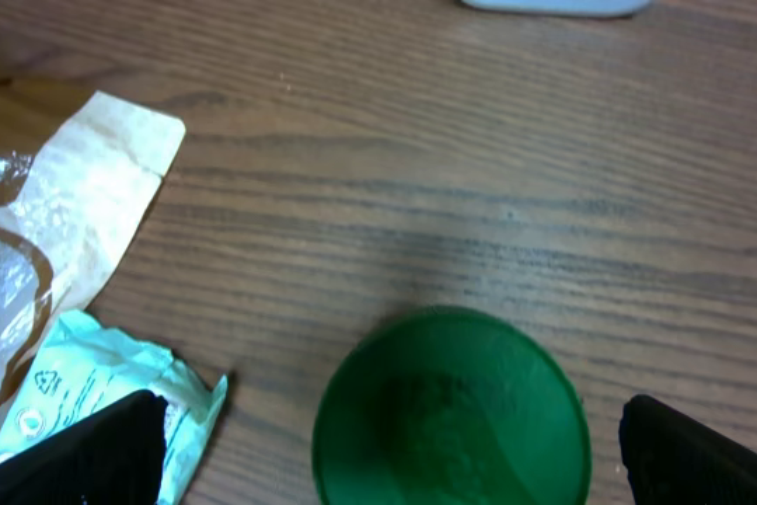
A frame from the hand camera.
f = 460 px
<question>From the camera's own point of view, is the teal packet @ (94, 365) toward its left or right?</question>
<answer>left</answer>
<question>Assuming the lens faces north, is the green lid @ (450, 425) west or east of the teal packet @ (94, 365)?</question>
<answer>east</answer>
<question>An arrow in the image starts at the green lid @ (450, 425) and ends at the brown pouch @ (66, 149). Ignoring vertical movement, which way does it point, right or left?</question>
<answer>left</answer>
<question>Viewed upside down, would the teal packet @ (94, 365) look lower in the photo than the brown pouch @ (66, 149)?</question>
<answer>no</answer>
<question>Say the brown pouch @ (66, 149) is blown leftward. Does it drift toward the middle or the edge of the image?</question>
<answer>the edge</answer>
